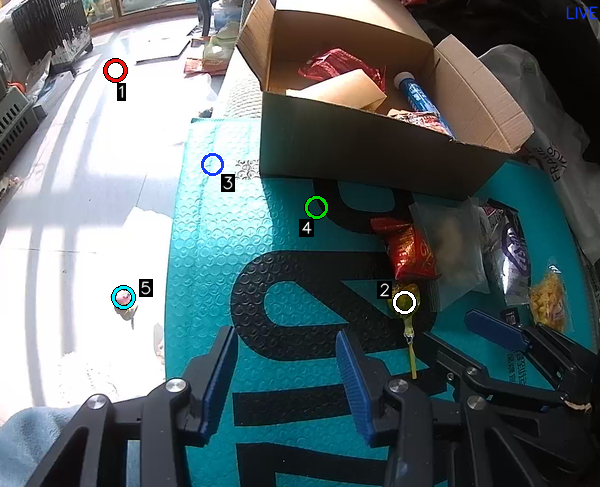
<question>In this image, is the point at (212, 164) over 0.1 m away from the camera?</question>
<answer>Yes</answer>
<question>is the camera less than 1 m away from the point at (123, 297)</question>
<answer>Yes</answer>
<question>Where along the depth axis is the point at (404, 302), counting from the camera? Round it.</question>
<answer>0.19 m</answer>
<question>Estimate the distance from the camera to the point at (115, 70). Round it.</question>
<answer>0.92 m</answer>
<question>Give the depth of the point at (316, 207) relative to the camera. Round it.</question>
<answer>0.23 m</answer>
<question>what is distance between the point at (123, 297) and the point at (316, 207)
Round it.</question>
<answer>0.54 m</answer>
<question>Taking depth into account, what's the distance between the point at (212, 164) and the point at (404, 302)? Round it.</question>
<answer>0.20 m</answer>
